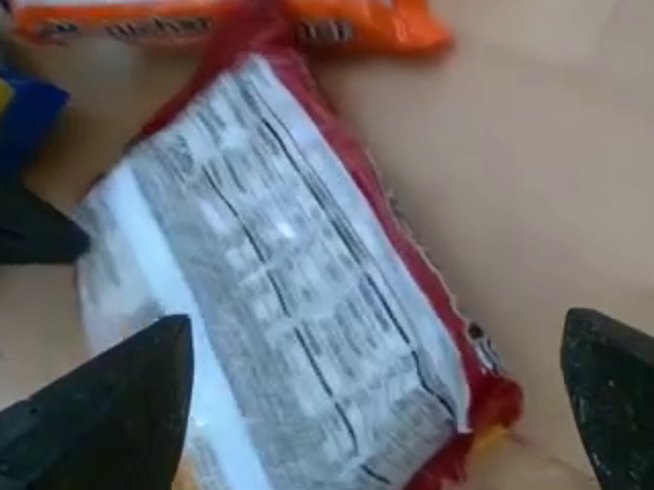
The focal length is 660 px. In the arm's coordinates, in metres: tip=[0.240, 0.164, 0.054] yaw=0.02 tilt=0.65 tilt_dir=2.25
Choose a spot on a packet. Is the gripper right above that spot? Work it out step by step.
Packet: at (352, 390)
Where the gripper would land: (452, 337)
Offset right in the image ≈ -0.024 m
Offset up in the image ≈ -0.013 m
Image right, in the arm's axes = (cos(yaw), sin(yaw)) = (cos(0.02), sin(0.02)) = (1.000, 0.020)
Image up, in the arm's axes = (-sin(yaw), cos(yaw)) = (-0.020, 1.000)
Move = offset right · image right + offset up · image up = -0.024 · (1.000, 0.020) + (-0.013) · (-0.020, 1.000) = (-0.024, -0.013) m
New position = tip + move = (0.240, 0.164) + (-0.024, -0.013) = (0.216, 0.151) m
Length of the move = √((-0.024)² + (-0.013)²) = 0.027 m
Lined up (within 0.02 m)? 0.027 ≥ 0.02, so no
